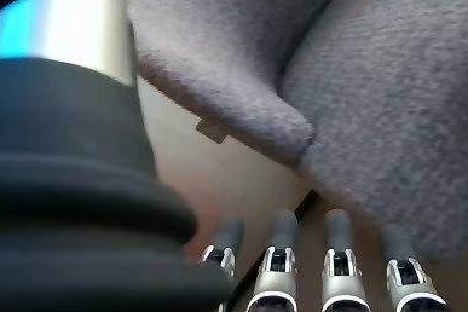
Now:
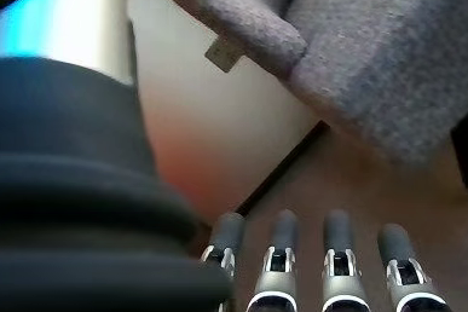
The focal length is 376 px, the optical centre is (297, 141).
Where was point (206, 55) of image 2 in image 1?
[196, 128]
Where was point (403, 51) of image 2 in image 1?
[433, 148]
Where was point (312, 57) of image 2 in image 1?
[324, 146]
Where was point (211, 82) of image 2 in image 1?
[207, 155]
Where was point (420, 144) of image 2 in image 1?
[457, 241]
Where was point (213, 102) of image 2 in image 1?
[211, 174]
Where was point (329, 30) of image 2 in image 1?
[339, 116]
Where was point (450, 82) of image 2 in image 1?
out of view
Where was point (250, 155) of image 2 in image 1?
[254, 224]
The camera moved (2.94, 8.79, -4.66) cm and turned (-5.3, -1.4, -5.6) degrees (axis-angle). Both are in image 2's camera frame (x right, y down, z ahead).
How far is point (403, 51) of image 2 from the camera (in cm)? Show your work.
Same point in image 1: (433, 148)
Lens distortion: small
Corrected for the turn = (433, 148) rotated by (5.3, 1.4, 5.6) degrees = (444, 127)
Shift in y = 127 - 51 = 76 px
Pixels from centre = 127 - 141 = -14 px
Depth = (focal length * move down - pixels from centre * move ahead) / shift = (376 * 8.79 - (-14) * (-4.66)) / 76 = (3305.04 - 65.24) / 76 = 3239.8 / 76 = 42.6 cm
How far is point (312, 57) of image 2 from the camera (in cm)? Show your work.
Same point in image 1: (324, 146)
Lens distortion: small
Corrected for the turn = (324, 146) rotated by (5.3, 1.4, 5.6) degrees = (334, 114)
Shift in y = 114 - 57 = 57 px
Pixels from centre = 114 - 141 = -27 px
Depth = (focal length * move down - pixels from centre * move ahead) / shift = (376 * 8.79 - (-27) * (-4.66)) / 57 = (3305.04 - 125.82) / 57 = 3179.22 / 57 = 55.8 cm
